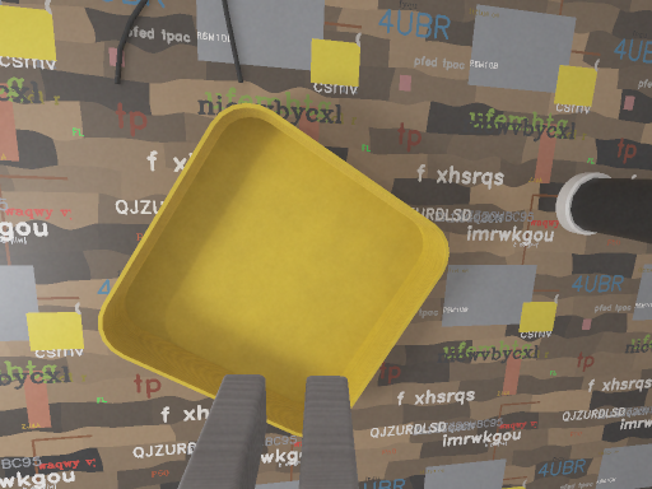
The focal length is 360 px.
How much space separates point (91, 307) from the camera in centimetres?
44.4

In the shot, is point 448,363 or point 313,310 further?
point 448,363

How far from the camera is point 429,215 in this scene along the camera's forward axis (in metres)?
0.495

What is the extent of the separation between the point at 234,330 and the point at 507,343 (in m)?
0.417

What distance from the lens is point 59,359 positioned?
45.0 cm

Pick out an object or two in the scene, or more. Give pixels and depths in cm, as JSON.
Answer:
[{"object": "bin", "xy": [271, 268], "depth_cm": 46.9}]

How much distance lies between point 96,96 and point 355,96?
30.1 cm

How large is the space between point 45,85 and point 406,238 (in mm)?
464

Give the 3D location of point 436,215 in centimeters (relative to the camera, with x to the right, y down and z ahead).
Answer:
(15.4, -4.0, 49.6)

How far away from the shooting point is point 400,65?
449mm

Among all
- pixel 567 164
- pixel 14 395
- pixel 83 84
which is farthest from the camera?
pixel 567 164

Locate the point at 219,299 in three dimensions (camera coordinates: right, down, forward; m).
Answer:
(-0.140, 0.073, 0.466)

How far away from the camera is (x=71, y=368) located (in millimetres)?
455

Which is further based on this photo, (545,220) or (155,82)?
(545,220)

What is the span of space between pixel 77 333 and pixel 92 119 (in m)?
0.262

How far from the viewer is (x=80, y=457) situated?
18.90 inches

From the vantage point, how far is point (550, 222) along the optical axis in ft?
1.733

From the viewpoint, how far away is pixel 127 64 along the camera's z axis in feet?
1.312
